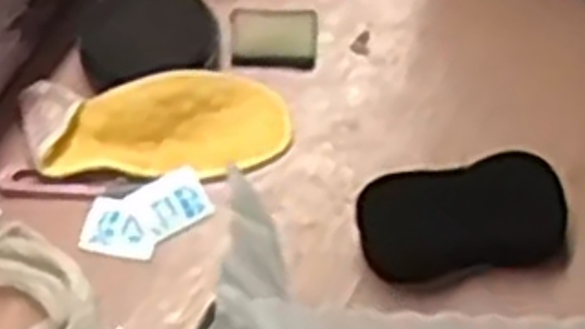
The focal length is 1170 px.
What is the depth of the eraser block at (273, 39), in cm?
81.1
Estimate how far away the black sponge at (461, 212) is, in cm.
71.9
